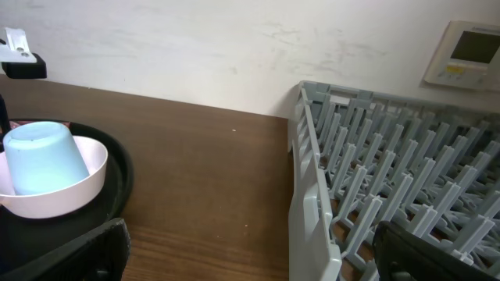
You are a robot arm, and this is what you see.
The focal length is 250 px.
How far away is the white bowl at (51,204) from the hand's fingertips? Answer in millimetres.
267mm
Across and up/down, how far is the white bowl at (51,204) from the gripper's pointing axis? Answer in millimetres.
left: 206mm, then down: 99mm
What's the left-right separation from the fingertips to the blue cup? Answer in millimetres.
left: 207mm
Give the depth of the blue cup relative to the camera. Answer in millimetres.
259mm
